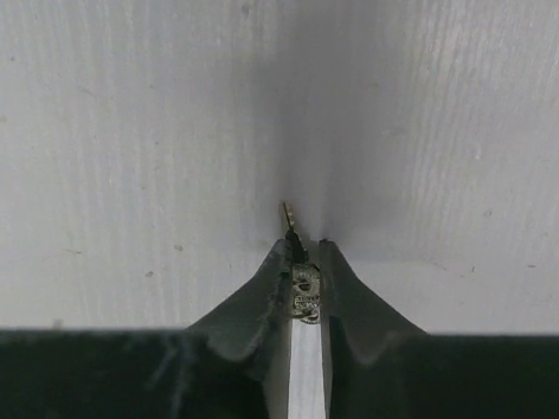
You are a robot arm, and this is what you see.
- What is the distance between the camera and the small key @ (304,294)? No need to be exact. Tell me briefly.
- Depth: 151 mm.
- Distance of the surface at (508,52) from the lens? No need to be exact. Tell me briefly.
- Depth: 114 mm.
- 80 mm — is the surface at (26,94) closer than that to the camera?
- No
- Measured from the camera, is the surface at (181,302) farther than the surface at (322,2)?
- Yes
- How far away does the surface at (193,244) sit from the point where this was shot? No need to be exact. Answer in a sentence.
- The camera is 157 mm from the surface at (193,244).
